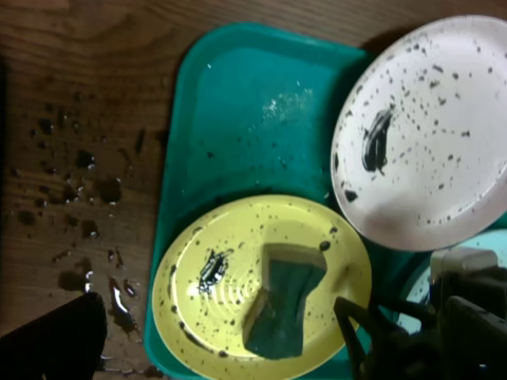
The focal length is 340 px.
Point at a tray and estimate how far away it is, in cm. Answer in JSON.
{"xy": [263, 77], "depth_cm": 25.4}
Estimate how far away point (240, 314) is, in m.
0.31
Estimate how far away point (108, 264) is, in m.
0.28
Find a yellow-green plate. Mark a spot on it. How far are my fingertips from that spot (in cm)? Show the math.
Where the fingertips would meet: at (268, 312), depth ≈ 9.5 cm
Yellow-green plate: at (200, 316), depth ≈ 30.4 cm
Forward = object depth − fingertip depth = 30.4 − 9.5 = 20.9 cm
Right of the fingertips ≈ -6.3 cm
Down from the fingertips ≈ 7.7 cm
Straight-line distance = √(forward² + right² + down²) = √(20.9² + (-6.3)² + 7.7²) = 23.1 cm
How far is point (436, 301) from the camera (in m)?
0.22
